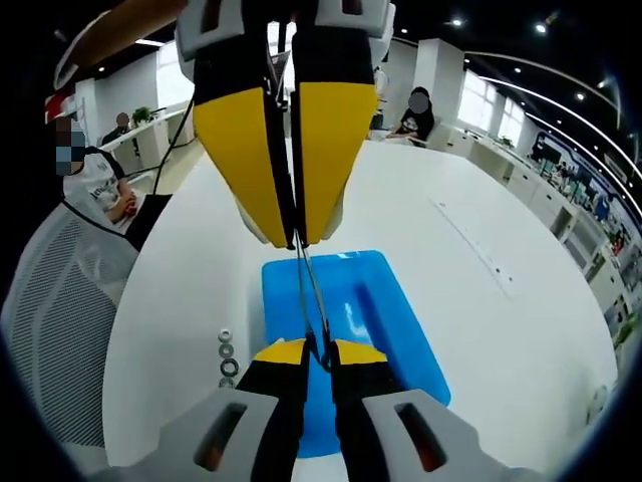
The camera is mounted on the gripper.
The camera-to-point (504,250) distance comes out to 32.5cm.
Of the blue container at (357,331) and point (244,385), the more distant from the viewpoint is the blue container at (357,331).
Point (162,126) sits 218.9cm from the camera.
